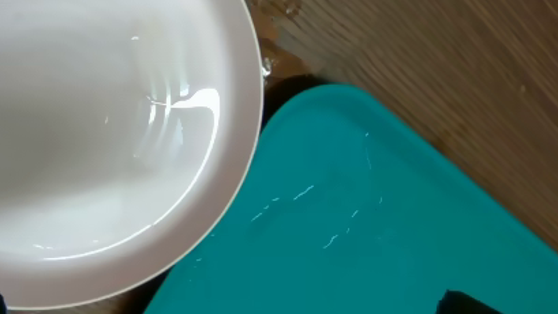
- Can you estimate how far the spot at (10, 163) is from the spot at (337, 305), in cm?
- 22.6 cm
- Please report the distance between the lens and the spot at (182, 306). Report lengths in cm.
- 25.4 cm
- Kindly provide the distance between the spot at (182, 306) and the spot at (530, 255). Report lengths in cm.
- 29.6 cm
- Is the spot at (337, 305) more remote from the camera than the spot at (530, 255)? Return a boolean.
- False
